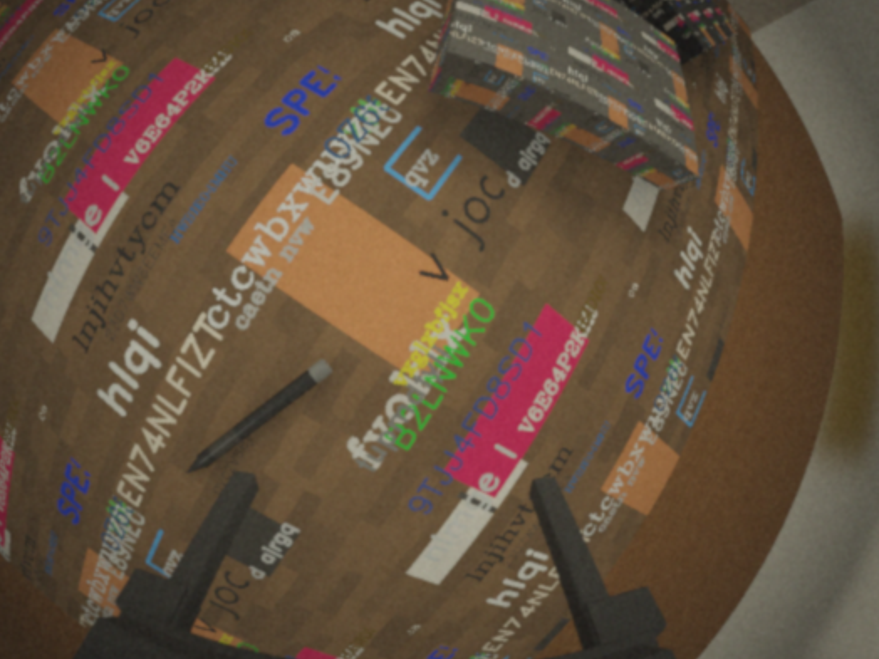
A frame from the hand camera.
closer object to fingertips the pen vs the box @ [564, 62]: The pen
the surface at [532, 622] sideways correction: Right by 11cm
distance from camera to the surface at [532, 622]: 23cm
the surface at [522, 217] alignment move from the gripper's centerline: Right by 8cm, up by 10cm
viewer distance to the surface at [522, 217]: 22cm
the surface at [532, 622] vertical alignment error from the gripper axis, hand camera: Down by 22cm
